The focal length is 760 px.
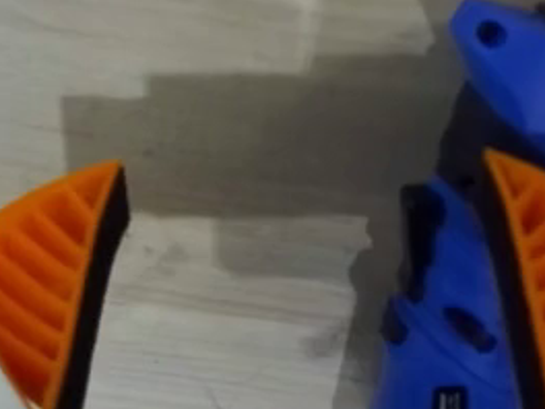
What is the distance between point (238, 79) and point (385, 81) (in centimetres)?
4.3

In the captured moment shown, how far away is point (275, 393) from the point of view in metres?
0.278

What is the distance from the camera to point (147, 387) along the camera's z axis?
0.278 metres

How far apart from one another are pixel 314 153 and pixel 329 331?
6.8cm

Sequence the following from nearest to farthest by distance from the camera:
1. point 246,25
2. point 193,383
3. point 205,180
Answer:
1. point 246,25
2. point 205,180
3. point 193,383

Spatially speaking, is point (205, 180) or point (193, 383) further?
point (193, 383)

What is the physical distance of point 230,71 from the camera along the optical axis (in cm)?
22.0

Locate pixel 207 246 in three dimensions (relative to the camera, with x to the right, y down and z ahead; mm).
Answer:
(-21, 14, 249)

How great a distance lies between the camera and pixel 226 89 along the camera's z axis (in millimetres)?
223

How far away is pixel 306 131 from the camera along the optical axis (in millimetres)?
228

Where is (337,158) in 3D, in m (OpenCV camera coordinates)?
(0.020, -0.014, 0.232)

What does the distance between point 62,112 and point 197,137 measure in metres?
0.041

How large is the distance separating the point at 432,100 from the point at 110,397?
159mm

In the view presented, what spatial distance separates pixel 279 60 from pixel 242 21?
1.6cm

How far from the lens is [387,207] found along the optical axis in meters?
0.240

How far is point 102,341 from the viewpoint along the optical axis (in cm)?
26.9

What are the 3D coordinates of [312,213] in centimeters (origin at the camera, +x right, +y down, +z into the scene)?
(1.3, 0.3, 24.2)

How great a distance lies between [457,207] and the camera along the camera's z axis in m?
0.205

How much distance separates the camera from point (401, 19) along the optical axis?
0.211m

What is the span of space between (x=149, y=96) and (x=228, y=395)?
0.117 metres

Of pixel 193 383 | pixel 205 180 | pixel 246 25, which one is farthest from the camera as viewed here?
pixel 193 383

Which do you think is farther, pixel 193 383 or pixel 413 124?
pixel 193 383

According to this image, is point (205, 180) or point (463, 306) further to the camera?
point (205, 180)
